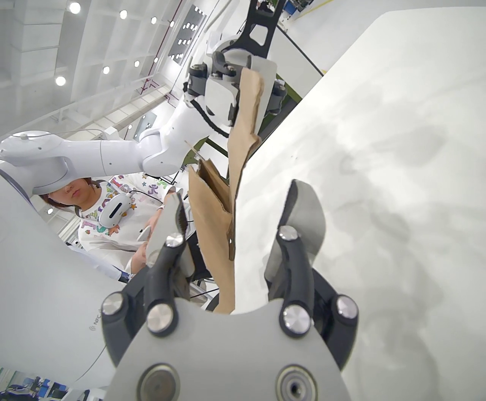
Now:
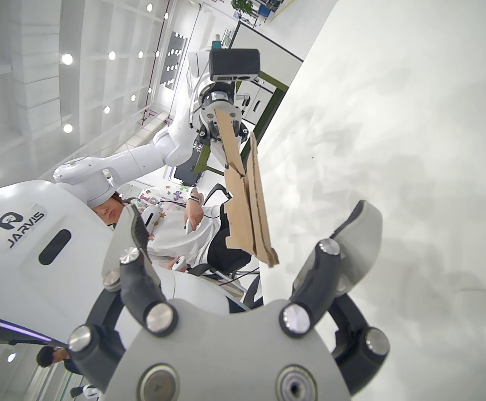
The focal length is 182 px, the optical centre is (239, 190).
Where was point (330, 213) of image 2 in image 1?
hidden
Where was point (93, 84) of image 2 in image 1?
[96, 39]
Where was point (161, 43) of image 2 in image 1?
[179, 13]
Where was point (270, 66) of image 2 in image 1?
[287, 70]
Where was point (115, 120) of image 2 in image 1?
[113, 82]
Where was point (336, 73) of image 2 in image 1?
[363, 105]
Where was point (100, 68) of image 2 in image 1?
[107, 25]
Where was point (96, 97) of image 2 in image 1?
[97, 54]
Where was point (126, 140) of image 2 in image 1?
[121, 106]
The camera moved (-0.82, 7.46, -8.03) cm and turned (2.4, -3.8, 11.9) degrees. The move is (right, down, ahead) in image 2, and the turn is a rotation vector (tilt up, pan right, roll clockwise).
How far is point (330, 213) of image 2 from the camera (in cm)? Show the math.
Match in image 1: hidden, so can't triangulate
Estimated depth ≈ 28.0 cm
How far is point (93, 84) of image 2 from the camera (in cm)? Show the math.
Match in image 1: (96, 39)
Lens distortion: too large to triangulate
Estimated depth ≈ 412.3 cm
